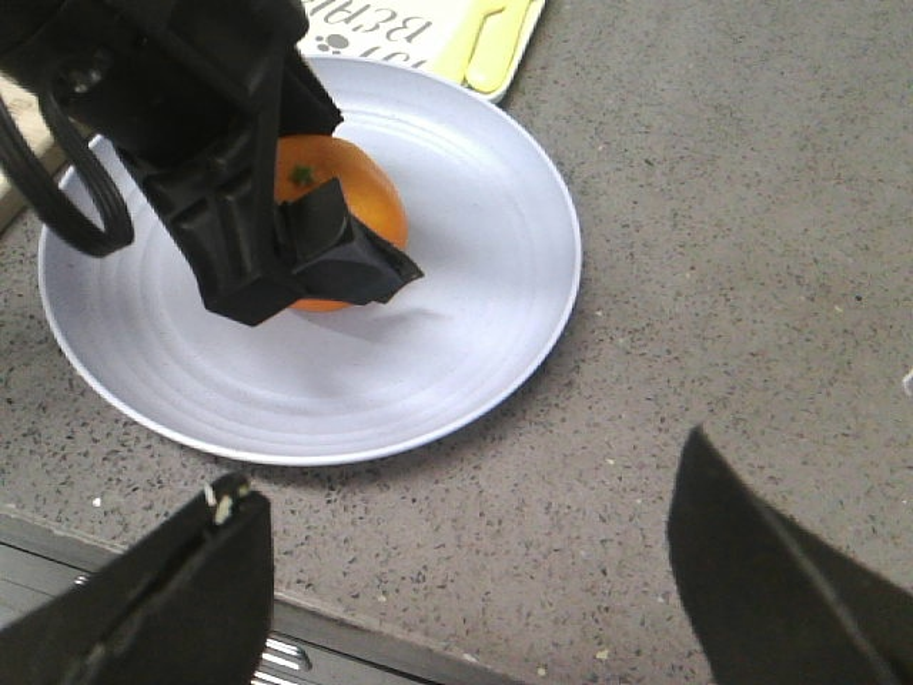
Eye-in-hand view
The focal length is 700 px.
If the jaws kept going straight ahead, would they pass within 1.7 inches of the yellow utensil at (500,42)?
Nope
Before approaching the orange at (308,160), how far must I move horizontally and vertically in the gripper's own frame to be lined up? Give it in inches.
2.4 inches to the left and 1.4 inches up
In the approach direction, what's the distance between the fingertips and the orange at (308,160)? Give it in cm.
Roughly 18.5 centimetres
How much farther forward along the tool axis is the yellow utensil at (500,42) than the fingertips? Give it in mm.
Roughly 361 millimetres
